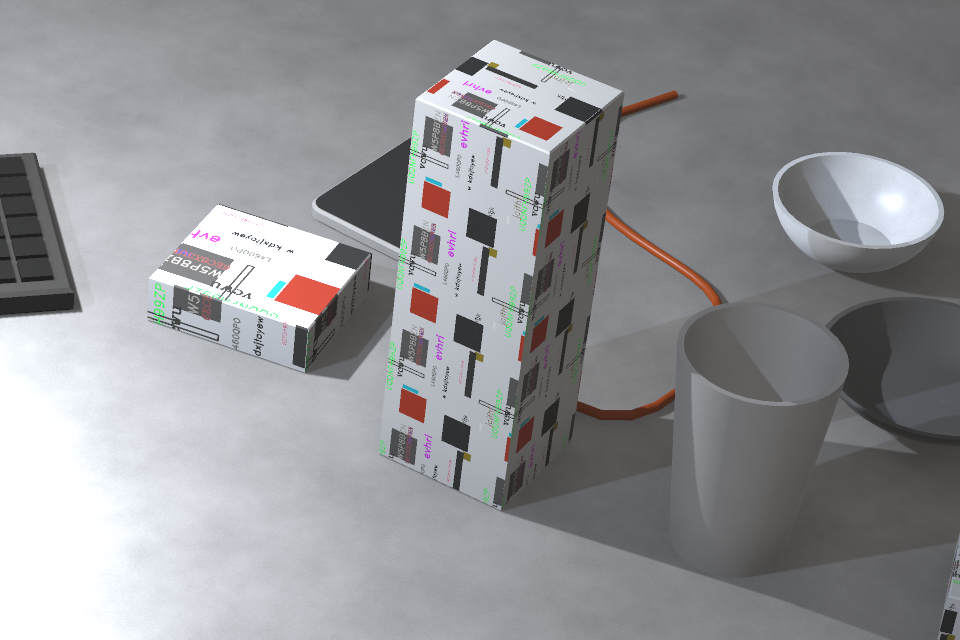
- Estimate the distance between the camera and the box at (259, 287). [cm] Answer in JSON.
- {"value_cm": 153}
- How far off is the bowl at (856, 210) from the box at (259, 287) in cm? Answer in JSON.
- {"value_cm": 36}
- Estimate depth: pixel (932, 67). [cm] Answer in JSON.
- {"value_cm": 183}
- How far from the camera would you say the bowl at (856, 210) is in cm? Answer in JSON.
- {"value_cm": 168}
